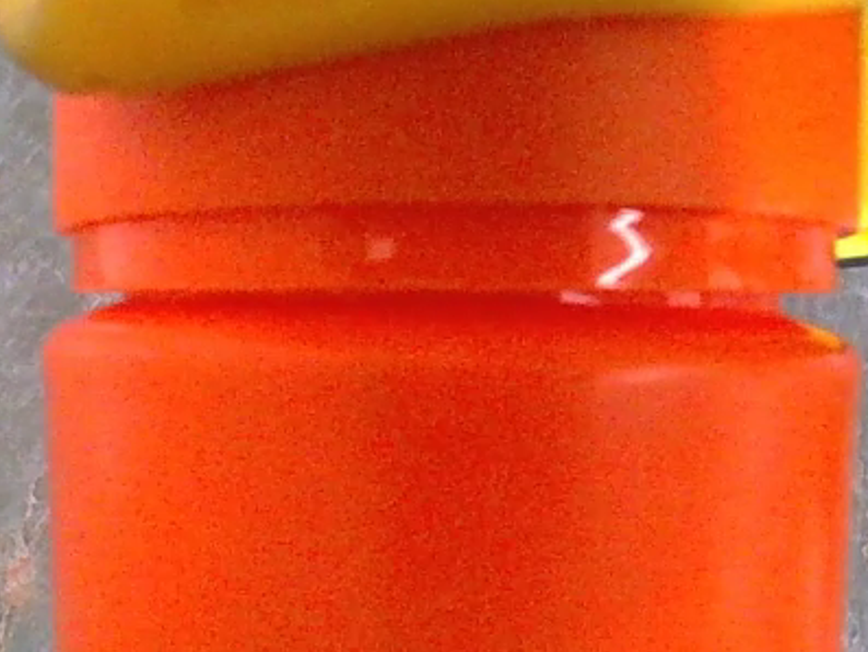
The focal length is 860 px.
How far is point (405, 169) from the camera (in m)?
0.048
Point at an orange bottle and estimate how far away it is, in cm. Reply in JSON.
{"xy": [453, 440], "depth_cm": 4.6}
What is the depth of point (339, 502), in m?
0.047
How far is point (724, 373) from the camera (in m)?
0.049
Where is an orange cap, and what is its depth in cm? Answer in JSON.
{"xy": [617, 127], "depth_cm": 4.8}
